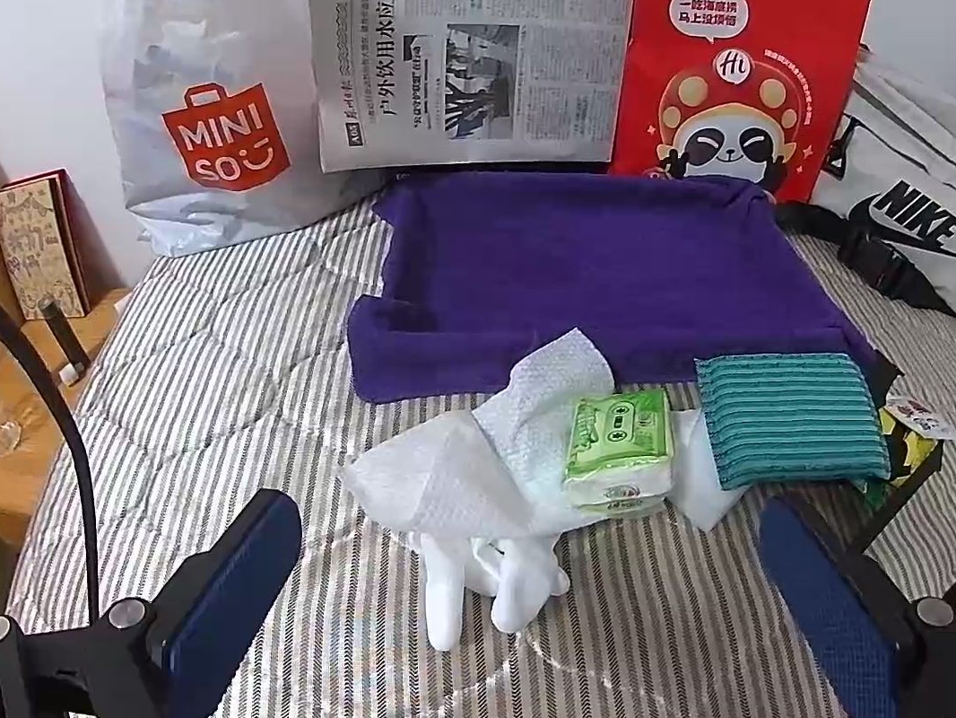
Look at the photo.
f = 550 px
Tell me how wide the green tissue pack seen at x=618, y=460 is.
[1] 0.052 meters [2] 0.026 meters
1
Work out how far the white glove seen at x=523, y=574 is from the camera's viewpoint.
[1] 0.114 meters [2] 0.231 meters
2
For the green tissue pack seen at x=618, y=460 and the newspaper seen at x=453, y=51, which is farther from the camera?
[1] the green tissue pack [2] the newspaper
2
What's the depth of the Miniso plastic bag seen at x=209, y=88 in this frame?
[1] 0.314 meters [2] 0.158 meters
1
